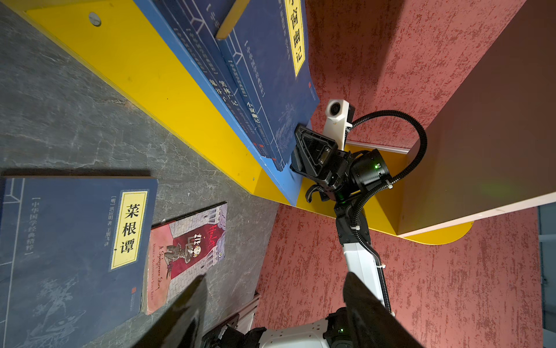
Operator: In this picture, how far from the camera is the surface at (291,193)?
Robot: Around 0.473 meters.
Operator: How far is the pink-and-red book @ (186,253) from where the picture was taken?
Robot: 0.368 meters or so.
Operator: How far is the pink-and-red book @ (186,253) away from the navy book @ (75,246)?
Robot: approx 0.183 meters
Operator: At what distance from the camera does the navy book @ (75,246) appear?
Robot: Approximately 0.203 meters.
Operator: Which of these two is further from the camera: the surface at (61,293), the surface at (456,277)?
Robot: The farther one is the surface at (456,277).
